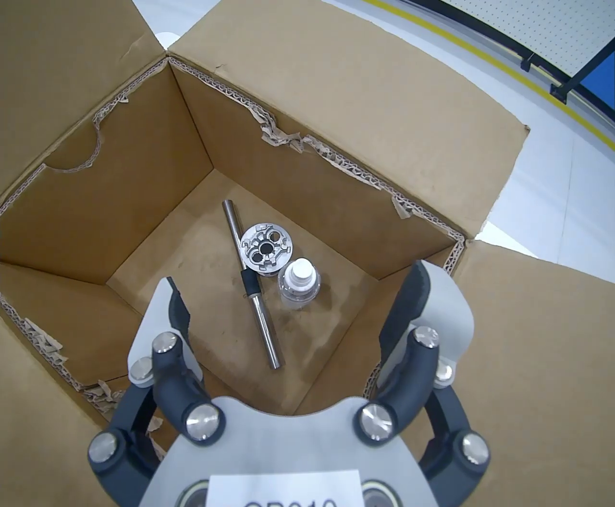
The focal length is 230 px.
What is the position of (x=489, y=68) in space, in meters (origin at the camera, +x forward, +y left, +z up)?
(1.385, -1.226, 1.265)

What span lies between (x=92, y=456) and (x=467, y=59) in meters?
2.229

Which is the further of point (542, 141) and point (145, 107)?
point (542, 141)

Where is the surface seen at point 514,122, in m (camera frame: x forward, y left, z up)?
(0.181, -0.178, 0.116)

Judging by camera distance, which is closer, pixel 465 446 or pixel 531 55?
pixel 465 446

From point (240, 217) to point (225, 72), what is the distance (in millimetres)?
171

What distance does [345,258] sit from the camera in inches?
12.50

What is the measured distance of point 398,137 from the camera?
0.177 m

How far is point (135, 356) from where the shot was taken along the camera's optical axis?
0.082m

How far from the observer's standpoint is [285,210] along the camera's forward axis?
1.025 ft

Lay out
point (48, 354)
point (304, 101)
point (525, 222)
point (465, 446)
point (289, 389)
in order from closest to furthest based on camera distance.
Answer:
point (465, 446) < point (48, 354) < point (304, 101) < point (289, 389) < point (525, 222)

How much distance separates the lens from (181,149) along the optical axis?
0.881 feet

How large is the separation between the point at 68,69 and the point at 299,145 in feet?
0.590

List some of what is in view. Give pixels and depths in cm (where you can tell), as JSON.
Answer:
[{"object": "round metal disc", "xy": [265, 247], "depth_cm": 25.4}, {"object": "small clear spray bottle", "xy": [298, 282]}, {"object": "metal rod", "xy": [255, 292], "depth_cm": 28.0}]

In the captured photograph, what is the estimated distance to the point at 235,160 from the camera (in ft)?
0.920

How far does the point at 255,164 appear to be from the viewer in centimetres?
25.9

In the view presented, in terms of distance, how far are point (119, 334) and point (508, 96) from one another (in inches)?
84.51

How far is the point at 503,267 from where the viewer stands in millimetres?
153
